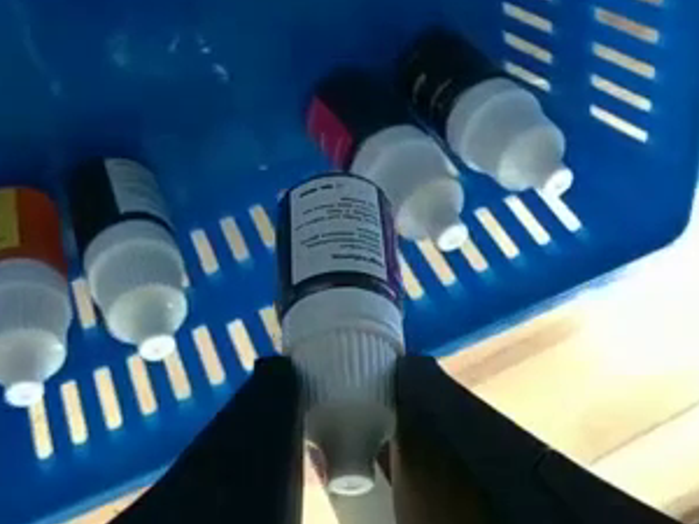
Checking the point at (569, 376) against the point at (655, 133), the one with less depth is the point at (655, 133).
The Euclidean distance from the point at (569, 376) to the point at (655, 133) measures 6in.
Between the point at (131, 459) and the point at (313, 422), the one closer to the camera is the point at (313, 422).
